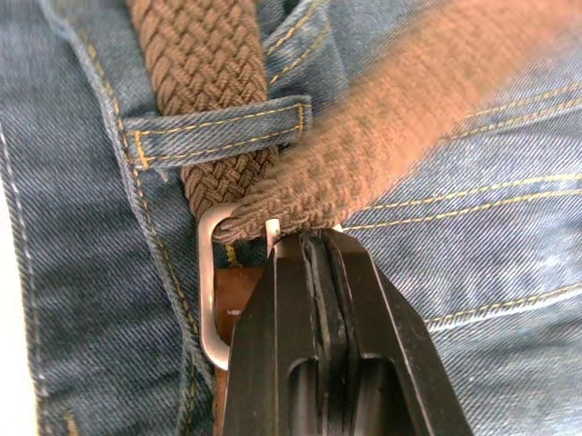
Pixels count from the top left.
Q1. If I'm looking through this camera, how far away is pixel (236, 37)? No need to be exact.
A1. 10 centimetres

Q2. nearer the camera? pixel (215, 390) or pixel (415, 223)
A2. Pixel (215, 390)

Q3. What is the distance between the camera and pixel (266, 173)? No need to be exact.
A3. 10 centimetres

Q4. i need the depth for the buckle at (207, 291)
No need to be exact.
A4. 9 centimetres

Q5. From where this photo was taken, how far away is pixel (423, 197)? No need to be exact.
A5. 12 centimetres

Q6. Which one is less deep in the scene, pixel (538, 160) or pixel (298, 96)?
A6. Pixel (298, 96)

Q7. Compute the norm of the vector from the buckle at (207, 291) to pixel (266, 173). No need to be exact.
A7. 3 centimetres

